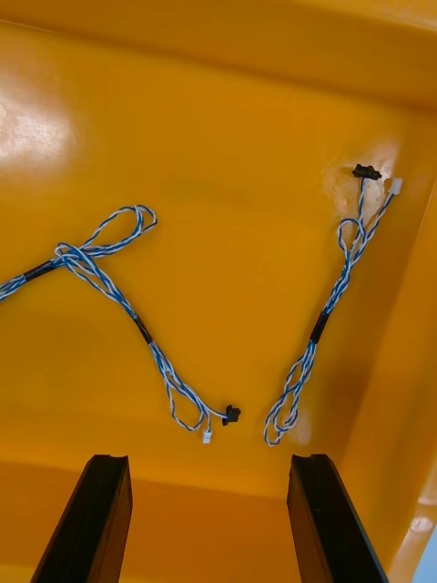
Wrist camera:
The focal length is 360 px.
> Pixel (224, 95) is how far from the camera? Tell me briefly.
Maybe 18.9 cm.
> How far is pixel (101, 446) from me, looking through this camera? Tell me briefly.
Maybe 24.5 cm.
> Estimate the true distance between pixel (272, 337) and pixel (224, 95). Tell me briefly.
Close to 14.1 cm.
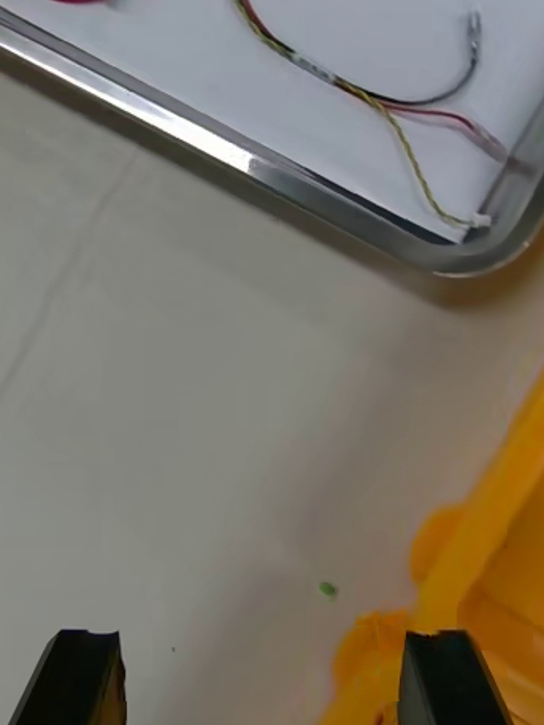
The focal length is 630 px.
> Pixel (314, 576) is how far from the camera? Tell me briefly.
Maybe 30.3 cm.
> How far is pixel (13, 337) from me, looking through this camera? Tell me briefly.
Maybe 31.5 cm.
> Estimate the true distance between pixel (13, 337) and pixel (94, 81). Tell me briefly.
Close to 13.2 cm.
